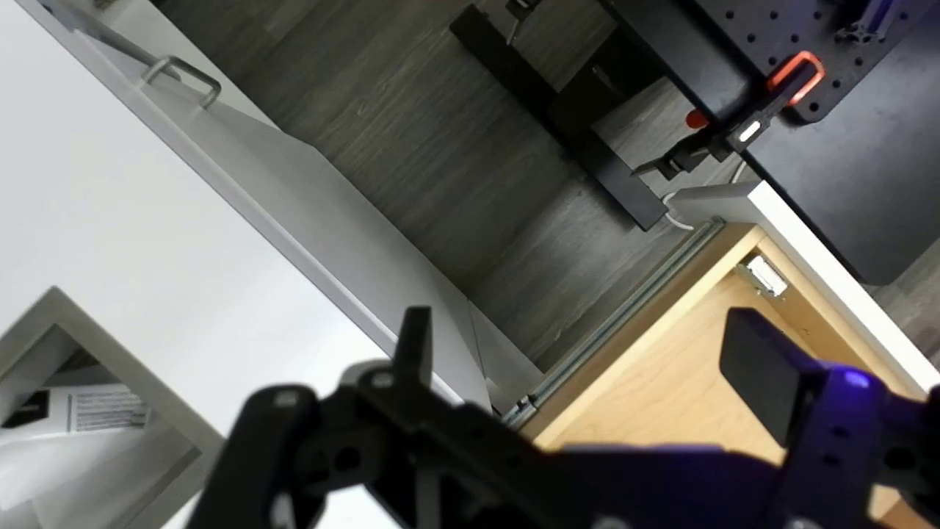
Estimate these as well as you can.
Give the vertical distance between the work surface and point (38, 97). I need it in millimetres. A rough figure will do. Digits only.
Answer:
0
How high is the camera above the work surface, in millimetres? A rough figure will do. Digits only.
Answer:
385
